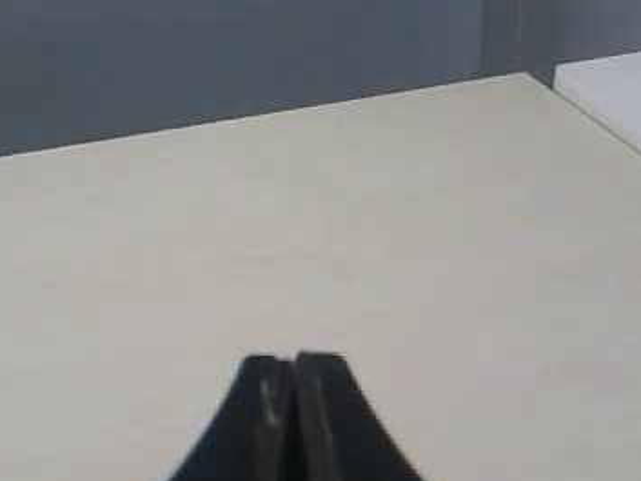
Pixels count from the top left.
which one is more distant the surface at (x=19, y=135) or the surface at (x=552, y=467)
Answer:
The surface at (x=19, y=135).
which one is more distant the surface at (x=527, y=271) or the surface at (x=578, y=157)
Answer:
The surface at (x=578, y=157).
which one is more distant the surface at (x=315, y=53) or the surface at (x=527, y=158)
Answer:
The surface at (x=315, y=53).
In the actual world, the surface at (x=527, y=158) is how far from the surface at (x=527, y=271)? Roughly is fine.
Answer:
About 5 inches.
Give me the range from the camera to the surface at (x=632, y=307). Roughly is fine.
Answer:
About 19 inches.
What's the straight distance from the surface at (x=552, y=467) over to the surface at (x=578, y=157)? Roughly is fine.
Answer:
About 11 inches.
